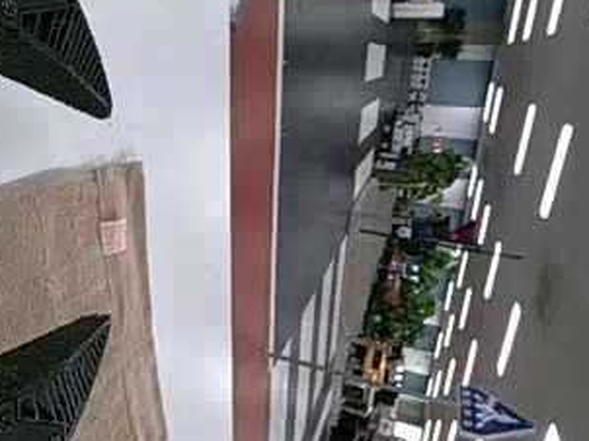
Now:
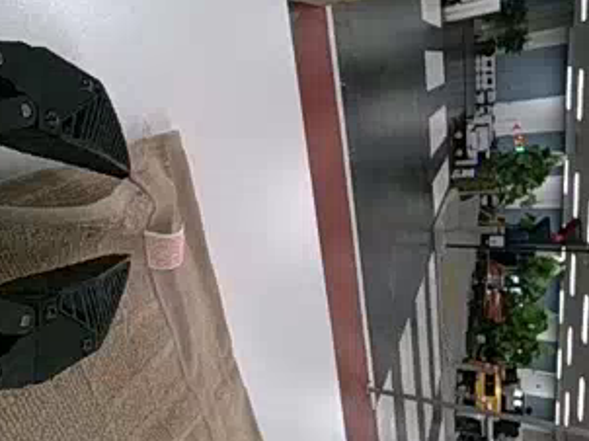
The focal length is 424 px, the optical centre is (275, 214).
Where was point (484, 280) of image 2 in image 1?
[388, 265]
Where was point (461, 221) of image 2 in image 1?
[376, 209]
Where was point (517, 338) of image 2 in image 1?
[408, 320]
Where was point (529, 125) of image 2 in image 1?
[449, 130]
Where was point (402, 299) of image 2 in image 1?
[311, 275]
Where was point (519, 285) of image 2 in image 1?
[417, 274]
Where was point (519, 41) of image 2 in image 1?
[454, 50]
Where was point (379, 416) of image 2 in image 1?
[274, 378]
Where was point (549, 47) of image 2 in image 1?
[478, 61]
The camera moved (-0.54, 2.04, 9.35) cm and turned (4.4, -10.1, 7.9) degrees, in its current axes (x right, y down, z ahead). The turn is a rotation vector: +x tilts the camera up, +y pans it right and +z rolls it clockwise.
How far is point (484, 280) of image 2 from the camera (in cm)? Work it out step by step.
Match in image 1: (388, 265)
Lens distortion: small
Without the rotation = (388, 265) rotated by (-4.4, 10.1, -7.9) degrees = (484, 280)
Shift in x = 484 - 484 = 0 px, too small to triangulate
Estimated depth ~ 1055.5 cm
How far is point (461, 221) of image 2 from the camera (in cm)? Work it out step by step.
Match in image 1: (376, 209)
Lens distortion: small
Without the rotation = (376, 209) rotated by (-4.4, 10.1, -7.9) degrees = (460, 222)
Shift in x = 460 - 461 = -1 px, too small to triangulate
Estimated depth ~ 805.0 cm
